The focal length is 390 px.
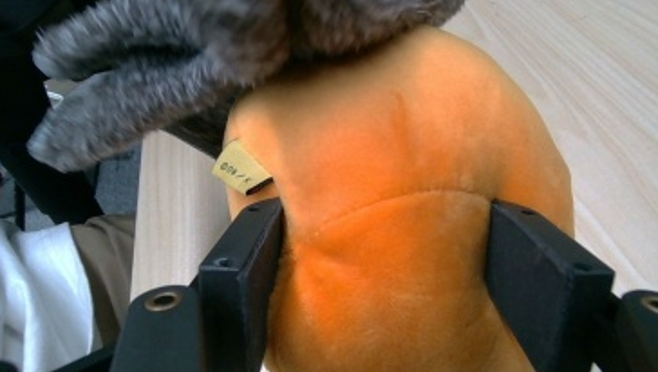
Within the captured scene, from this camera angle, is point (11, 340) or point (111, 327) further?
point (111, 327)

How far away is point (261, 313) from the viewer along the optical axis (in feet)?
0.252

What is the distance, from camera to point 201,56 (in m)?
0.110

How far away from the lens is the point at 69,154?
12.6cm

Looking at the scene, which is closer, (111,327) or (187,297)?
(187,297)

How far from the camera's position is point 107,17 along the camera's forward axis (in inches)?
4.31

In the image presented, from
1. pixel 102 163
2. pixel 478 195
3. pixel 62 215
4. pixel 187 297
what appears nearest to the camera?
pixel 187 297

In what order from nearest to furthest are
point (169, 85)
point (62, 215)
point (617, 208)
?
1. point (169, 85)
2. point (617, 208)
3. point (62, 215)

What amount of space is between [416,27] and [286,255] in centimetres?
7.7

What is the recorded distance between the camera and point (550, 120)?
22.9 cm

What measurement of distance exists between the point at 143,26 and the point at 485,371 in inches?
4.74

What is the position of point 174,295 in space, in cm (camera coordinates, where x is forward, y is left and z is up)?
(6.5, 2.5, -1.8)

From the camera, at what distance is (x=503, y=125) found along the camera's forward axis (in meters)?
0.090

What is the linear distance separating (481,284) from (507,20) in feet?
0.918

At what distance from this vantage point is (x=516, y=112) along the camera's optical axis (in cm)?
9.3

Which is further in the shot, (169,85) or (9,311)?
(9,311)

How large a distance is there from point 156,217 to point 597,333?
8.64 inches

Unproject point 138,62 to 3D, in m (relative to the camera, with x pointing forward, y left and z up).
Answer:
(0.116, 0.054, 0.035)

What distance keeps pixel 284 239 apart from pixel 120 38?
0.244ft

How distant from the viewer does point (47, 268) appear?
0.970 feet

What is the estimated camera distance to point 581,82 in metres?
0.245

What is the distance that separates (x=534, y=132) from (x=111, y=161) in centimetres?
140.4

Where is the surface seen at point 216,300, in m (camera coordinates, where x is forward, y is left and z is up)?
(0.067, 0.019, -0.020)
